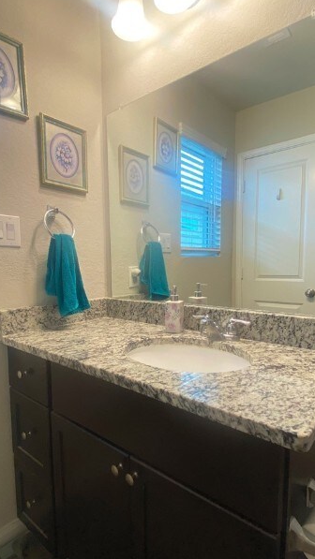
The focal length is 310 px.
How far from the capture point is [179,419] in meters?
0.62

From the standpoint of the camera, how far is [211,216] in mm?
1204

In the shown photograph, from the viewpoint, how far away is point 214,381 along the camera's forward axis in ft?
2.22

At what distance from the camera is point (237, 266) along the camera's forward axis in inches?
44.5

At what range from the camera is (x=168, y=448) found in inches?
25.4

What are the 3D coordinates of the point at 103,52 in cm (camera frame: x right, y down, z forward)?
(-25, -104, 149)

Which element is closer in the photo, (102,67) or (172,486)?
(172,486)

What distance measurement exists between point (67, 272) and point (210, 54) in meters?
0.94

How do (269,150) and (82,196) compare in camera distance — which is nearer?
(269,150)

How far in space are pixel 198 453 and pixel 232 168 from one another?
92 centimetres

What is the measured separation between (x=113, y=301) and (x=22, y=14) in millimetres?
1163

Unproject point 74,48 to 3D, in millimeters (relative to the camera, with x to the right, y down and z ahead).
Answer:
(-357, -987, 1391)

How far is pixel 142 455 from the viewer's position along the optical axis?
70cm

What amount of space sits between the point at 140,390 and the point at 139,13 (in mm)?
1441

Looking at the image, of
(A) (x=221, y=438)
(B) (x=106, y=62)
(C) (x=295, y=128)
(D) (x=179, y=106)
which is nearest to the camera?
(A) (x=221, y=438)

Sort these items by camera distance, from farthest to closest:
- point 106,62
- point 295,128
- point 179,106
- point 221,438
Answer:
1. point 106,62
2. point 179,106
3. point 295,128
4. point 221,438

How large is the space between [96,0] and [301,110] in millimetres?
1107

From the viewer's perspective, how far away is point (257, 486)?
1.70ft

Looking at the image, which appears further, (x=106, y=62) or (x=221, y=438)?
(x=106, y=62)

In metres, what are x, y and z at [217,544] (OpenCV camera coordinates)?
(0.12, 0.51, 0.57)

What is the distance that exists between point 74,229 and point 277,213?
32.5 inches

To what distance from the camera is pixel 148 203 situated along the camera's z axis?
1.40m

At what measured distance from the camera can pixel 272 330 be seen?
39.6 inches
